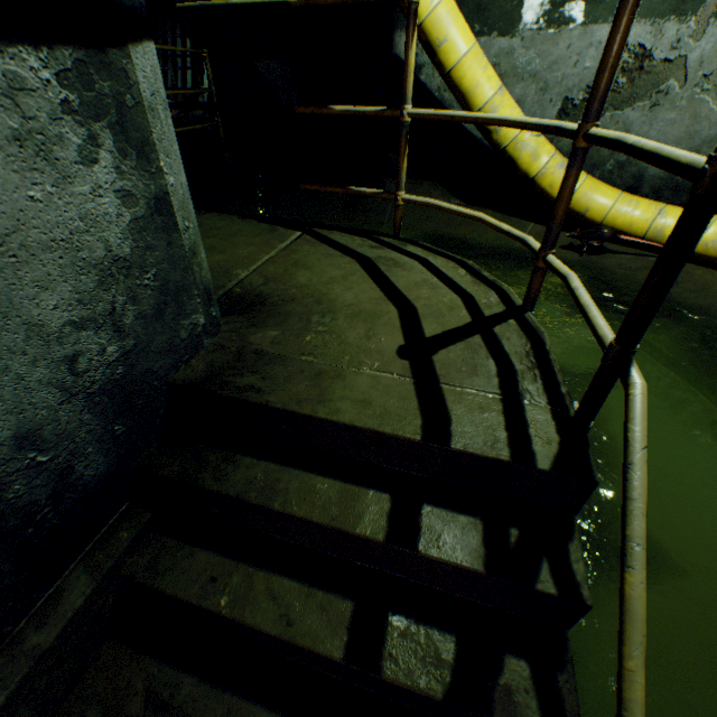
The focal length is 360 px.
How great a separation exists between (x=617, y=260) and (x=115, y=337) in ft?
15.6

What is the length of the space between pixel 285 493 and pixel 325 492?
127 millimetres

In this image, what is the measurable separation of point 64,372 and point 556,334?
356 cm

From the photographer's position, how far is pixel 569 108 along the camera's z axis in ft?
13.5

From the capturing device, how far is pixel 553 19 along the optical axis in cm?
381

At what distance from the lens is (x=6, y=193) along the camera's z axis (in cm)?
75

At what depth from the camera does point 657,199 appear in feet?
13.1

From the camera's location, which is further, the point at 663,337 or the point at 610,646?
the point at 663,337

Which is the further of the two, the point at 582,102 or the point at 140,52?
the point at 582,102

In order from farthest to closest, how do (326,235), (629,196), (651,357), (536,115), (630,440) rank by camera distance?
(536,115), (629,196), (651,357), (326,235), (630,440)

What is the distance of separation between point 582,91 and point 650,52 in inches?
23.6

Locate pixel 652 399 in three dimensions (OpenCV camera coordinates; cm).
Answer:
(218, 30, 266)

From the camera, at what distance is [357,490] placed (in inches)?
45.0

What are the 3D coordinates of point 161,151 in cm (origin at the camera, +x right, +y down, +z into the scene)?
(-60, -63, 109)

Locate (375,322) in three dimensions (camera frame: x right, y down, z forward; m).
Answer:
(0.08, -0.17, 1.63)

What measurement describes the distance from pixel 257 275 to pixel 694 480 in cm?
282

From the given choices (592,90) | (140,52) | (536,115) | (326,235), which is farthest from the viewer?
(536,115)

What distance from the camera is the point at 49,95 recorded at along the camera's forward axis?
79 centimetres

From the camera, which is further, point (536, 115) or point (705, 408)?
point (536, 115)

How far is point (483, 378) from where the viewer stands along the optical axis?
4.35ft

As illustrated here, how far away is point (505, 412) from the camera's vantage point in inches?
46.7

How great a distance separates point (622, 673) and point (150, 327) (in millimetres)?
1490

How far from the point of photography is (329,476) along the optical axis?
118 cm
